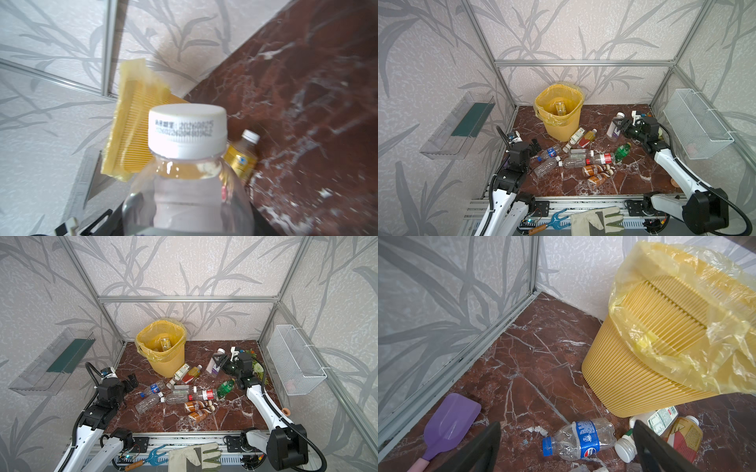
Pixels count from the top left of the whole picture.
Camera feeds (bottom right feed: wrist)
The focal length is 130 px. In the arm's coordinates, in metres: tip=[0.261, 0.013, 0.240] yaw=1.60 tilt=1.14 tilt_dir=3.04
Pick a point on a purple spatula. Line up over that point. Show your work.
Purple spatula: pixel (451, 419)
Going straight down, the gripper lands at: (533, 451)
Error right in the image ≈ -0.162 m
Error up in the image ≈ 0.046 m
Image right, in the arm's axes = (cos(yaw), sin(yaw)) = (cos(1.60), sin(1.60)) = (-0.029, 1.000)
Image up, in the arm's axes = (-sin(yaw), cos(yaw)) = (-1.000, -0.029)
Move = error right × image right + error up × image up = -0.162 × (-0.029, 1.000) + 0.046 × (-1.000, -0.029) = (-0.041, -0.163) m
New position = tip + move = (0.261, 0.013) + (-0.041, -0.163) = (0.220, -0.150) m
Distance to move = √((-0.041)² + (-0.163)²) = 0.168 m
Lined up already (within 0.02 m)? 0.168 ≥ 0.02, so no
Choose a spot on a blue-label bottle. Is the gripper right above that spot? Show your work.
Blue-label bottle: pixel (583, 437)
Going straight down, the gripper lands at: (533, 451)
Error right in the image ≈ 0.094 m
Error up in the image ≈ 0.021 m
Image right, in the arm's axes = (cos(yaw), sin(yaw)) = (cos(1.60), sin(1.60)) = (-0.029, 1.000)
Image up, in the arm's axes = (-sin(yaw), cos(yaw)) = (-1.000, -0.029)
Move = error right × image right + error up × image up = 0.094 × (-0.029, 1.000) + 0.021 × (-1.000, -0.029) = (-0.024, 0.093) m
New position = tip + move = (0.261, 0.013) + (-0.024, 0.093) = (0.237, 0.106) m
Distance to move = √((-0.024)² + 0.093²) = 0.096 m
Lined up (within 0.02 m)? 0.096 ≥ 0.02, so no
